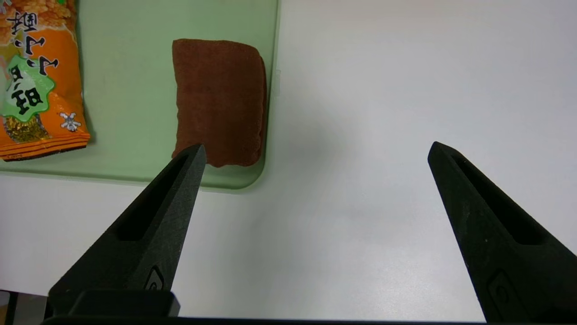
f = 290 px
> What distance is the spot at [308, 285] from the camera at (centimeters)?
Close to 30 centimeters.
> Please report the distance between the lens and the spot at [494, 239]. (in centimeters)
Around 8 centimeters.
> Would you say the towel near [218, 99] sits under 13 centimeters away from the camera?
No
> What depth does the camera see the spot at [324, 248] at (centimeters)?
Around 30 centimeters.
